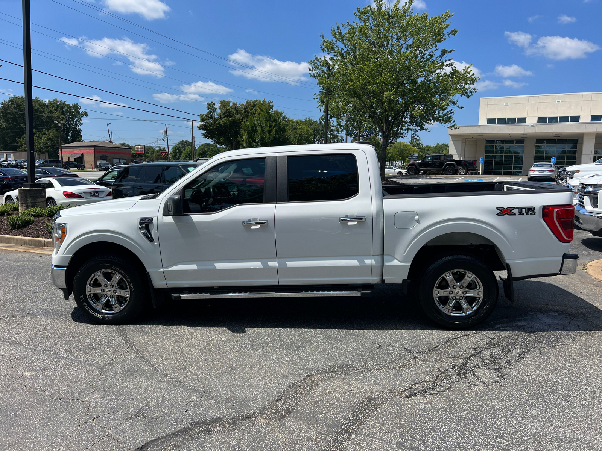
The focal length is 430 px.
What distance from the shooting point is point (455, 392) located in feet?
11.1

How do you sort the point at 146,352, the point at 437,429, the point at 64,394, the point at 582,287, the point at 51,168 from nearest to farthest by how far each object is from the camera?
the point at 437,429
the point at 64,394
the point at 146,352
the point at 582,287
the point at 51,168

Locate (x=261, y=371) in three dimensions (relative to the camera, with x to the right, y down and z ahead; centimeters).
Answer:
(-35, 129, 377)

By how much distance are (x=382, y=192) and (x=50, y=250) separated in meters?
7.98

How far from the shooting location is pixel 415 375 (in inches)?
143

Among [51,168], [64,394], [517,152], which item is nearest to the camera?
[64,394]

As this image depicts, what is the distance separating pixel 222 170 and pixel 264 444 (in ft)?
9.21

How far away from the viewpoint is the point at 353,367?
3797mm

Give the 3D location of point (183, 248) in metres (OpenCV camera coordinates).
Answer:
(-1.27, 0.24, 4.58)

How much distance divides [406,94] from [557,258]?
24.7 meters

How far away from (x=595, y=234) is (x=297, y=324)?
282 inches

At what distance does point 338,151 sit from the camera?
4.58 m

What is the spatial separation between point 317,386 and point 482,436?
4.10ft

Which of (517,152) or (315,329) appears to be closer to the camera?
(315,329)

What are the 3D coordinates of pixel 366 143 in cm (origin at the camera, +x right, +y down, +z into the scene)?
(73, -91, 475)

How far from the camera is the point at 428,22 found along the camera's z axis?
27.2 meters

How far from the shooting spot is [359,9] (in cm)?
2809

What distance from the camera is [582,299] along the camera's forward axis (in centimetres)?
560

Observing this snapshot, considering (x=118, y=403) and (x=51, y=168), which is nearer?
(x=118, y=403)

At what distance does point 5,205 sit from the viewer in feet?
39.9

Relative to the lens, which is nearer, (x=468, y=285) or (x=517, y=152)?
(x=468, y=285)

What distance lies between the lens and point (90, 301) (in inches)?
190

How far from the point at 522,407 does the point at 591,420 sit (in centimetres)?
43
